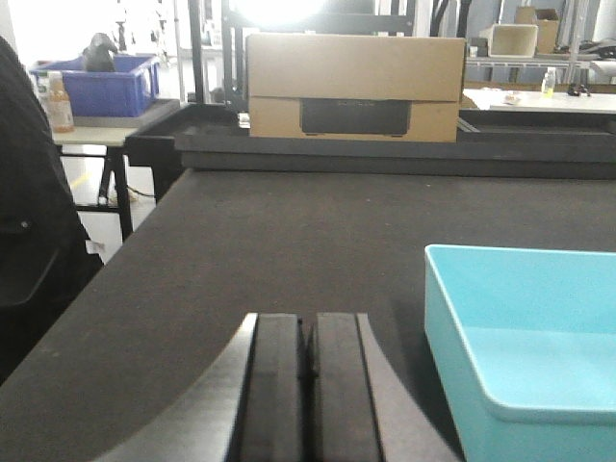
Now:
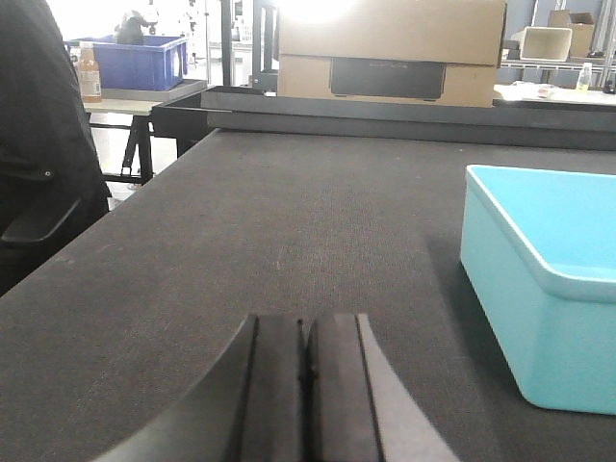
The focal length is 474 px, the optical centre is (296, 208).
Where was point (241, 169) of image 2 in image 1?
[217, 222]
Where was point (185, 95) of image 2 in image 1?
[158, 119]
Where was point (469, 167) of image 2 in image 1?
[427, 247]
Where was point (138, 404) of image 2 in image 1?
out of view
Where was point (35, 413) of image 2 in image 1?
out of view
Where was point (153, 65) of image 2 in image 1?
[124, 92]
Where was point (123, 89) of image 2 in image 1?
[95, 117]
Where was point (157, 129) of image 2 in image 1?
[132, 160]
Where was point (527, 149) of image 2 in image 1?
[491, 181]
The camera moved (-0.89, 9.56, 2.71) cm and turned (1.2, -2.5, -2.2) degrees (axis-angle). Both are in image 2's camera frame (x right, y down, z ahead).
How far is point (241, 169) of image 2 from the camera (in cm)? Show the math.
Match in image 1: (217, 222)
Lens distortion: small
Corrected for the turn = (217, 222) rotated by (-1.2, 2.5, 2.2) degrees = (237, 229)
Disparity in y = 229 - 169 = 60 px
Pixels from centre = 229 - 208 = 21 px
Depth = (focal length · move down - pixels from centre · move ahead) / disparity = (474 · 9.56 - 21 · 2.71) / 60 = (4531.44 - 56.91) / 60 = 4474.53 / 60 = 74.6 cm
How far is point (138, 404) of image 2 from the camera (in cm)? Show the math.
Match in image 1: out of view, so can't triangulate
Depth ≈ 28.7 cm
